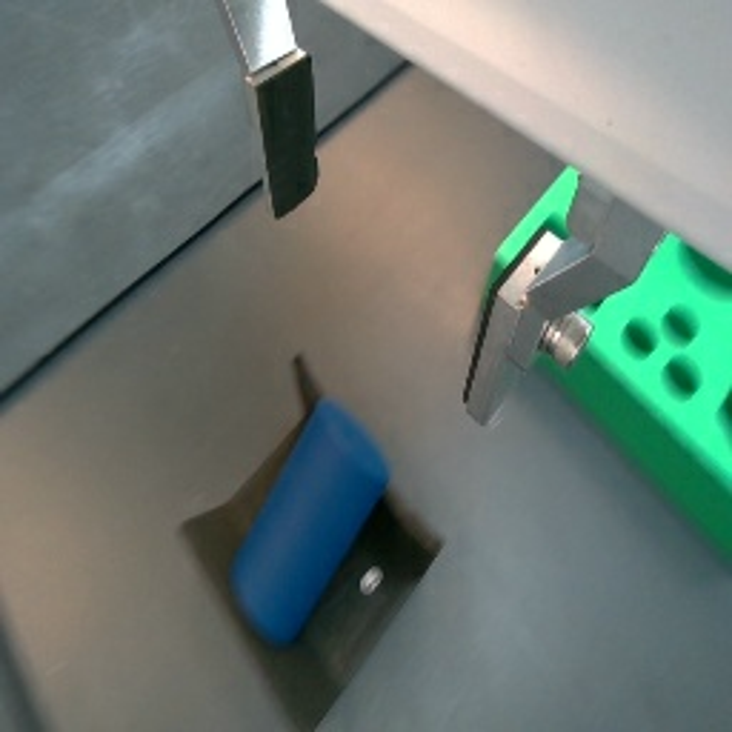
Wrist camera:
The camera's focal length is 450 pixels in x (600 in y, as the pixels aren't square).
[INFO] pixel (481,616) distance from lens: 0.292 meters
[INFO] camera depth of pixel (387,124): 0.450 meters
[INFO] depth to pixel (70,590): 0.298 meters
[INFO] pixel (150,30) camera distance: 0.362 meters
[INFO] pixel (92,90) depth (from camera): 0.348 meters
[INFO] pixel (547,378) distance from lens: 0.351 meters
